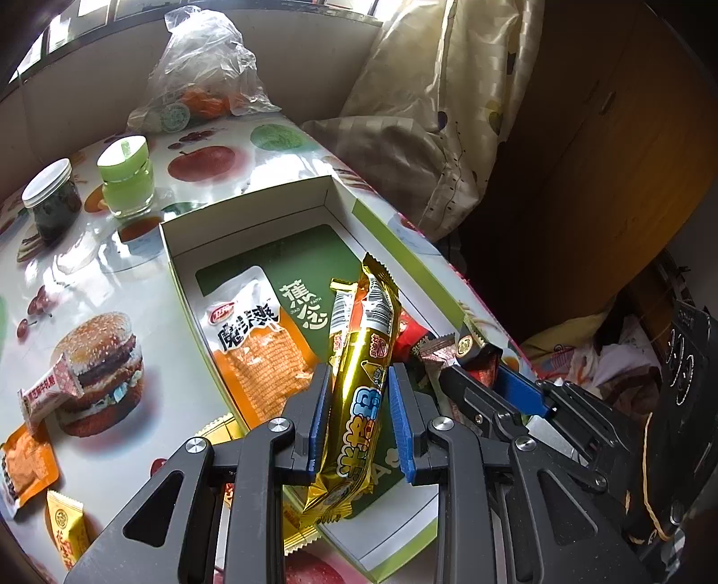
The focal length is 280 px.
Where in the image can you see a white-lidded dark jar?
(54, 198)

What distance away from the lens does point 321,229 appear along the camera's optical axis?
0.744ft

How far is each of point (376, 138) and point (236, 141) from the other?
30.2 cm

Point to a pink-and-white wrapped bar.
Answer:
(47, 391)

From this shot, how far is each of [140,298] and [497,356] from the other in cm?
24.0

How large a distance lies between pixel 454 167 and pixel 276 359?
0.535 metres

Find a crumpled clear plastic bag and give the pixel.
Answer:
(207, 72)

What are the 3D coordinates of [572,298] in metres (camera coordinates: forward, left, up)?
(0.676, -0.678, 0.009)

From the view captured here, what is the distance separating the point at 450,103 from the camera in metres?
0.410

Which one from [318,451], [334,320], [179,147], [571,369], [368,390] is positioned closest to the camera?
[318,451]

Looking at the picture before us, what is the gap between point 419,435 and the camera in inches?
2.91

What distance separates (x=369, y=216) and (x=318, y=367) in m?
0.134

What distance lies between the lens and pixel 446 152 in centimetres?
49.0

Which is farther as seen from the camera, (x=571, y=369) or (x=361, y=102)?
(x=571, y=369)

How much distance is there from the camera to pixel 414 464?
66mm

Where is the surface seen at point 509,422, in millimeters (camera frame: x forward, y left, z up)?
(101, -67, -54)

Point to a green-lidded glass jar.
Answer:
(126, 180)

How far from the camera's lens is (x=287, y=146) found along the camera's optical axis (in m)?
0.300

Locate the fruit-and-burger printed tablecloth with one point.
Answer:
(112,270)

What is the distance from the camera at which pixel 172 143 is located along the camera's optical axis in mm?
265

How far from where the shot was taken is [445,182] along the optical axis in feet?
1.731

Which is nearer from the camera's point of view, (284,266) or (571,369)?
(284,266)

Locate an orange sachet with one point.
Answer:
[27,467]
